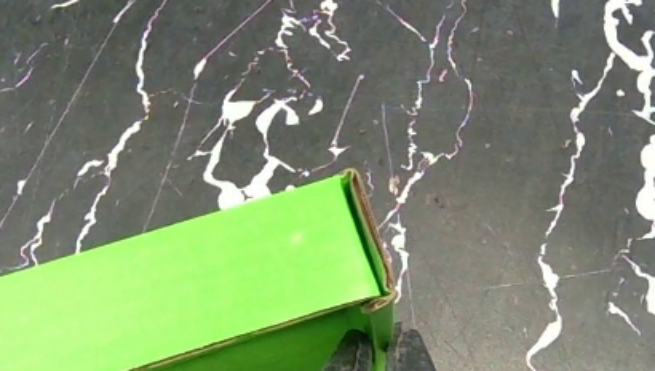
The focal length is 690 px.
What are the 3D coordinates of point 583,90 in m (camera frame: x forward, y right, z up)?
(0.212, 0.080, 0.030)

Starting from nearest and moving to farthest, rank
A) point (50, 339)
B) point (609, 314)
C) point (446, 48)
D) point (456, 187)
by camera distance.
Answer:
point (50, 339) → point (609, 314) → point (456, 187) → point (446, 48)

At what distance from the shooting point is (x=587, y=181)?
7.85 inches

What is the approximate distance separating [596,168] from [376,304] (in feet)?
0.383

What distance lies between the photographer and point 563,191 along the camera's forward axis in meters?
0.199

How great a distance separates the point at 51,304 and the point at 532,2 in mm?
176

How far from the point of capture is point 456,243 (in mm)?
195

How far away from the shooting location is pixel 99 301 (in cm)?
11.6

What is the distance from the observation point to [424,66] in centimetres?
22.1

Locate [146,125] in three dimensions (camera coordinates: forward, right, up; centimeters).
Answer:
(22.1, -5.4, 1.7)

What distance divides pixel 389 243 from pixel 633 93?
0.091m

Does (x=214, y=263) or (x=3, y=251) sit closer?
(x=214, y=263)

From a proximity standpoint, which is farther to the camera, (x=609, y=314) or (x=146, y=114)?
(x=146, y=114)

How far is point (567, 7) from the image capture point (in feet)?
0.739

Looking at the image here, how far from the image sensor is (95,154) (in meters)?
0.218

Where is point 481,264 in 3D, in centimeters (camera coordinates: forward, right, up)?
(19.2, 4.4, -2.2)

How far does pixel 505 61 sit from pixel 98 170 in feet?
0.420

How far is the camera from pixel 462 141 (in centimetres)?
20.8

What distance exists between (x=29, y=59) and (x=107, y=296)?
0.466ft

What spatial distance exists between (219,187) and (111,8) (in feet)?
0.245

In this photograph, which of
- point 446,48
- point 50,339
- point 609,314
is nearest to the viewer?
point 50,339

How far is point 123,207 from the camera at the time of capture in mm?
210

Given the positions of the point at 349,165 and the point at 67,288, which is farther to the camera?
the point at 349,165
